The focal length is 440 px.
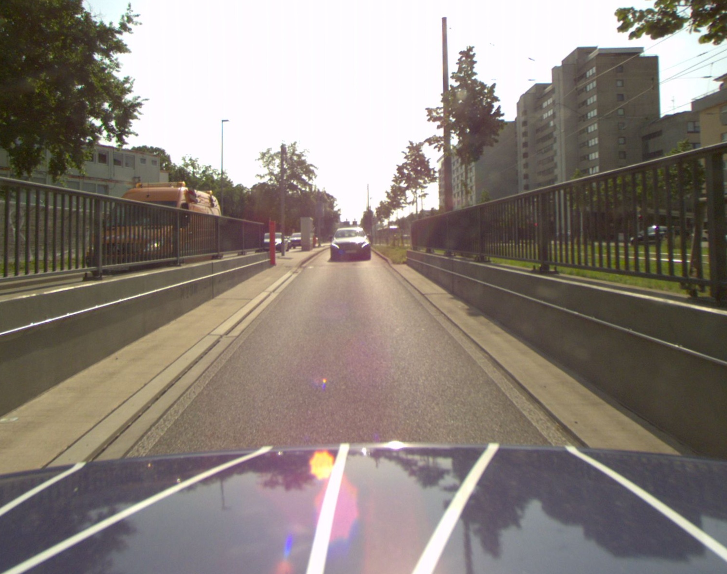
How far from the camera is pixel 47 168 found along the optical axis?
30056 millimetres

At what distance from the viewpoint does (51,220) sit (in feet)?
14.0

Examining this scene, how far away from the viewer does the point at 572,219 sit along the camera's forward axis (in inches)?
180

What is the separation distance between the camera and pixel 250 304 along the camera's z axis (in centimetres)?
917

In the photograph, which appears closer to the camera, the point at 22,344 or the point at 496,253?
the point at 22,344

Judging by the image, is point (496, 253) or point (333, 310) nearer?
point (496, 253)

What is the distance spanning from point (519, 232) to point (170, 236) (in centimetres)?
553

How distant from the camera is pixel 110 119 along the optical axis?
2468cm

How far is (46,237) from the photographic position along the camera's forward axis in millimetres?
4241

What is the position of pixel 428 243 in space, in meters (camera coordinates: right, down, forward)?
(1.88, -1.30, 12.78)

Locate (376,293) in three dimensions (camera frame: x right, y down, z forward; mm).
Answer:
(295, 124, 10246)

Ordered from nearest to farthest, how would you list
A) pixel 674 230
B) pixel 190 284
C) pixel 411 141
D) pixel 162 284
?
pixel 674 230 → pixel 162 284 → pixel 190 284 → pixel 411 141

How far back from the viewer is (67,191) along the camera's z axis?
31617 millimetres

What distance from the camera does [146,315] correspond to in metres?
6.05

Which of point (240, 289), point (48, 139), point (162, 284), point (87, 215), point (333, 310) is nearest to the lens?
point (87, 215)

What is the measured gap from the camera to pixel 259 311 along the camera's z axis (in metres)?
8.82

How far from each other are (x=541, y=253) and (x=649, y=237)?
1969 mm

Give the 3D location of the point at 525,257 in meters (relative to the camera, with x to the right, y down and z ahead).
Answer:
(2.12, -0.40, 5.86)

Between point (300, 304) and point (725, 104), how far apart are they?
5394 cm

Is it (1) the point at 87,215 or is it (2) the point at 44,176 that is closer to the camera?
(1) the point at 87,215

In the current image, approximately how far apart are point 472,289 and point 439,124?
7911 mm

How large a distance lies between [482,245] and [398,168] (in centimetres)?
1644

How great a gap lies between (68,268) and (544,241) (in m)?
5.34
